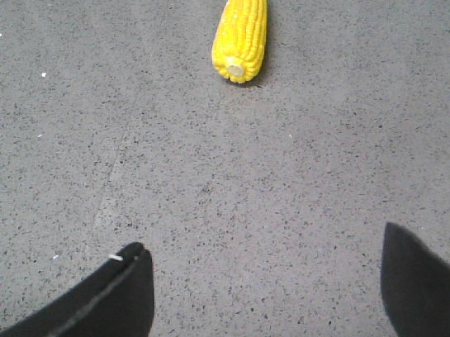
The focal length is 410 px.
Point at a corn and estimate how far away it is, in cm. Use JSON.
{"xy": [237, 54], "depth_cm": 38.9}
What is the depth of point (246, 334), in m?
0.265
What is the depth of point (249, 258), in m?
0.298
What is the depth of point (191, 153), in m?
0.364
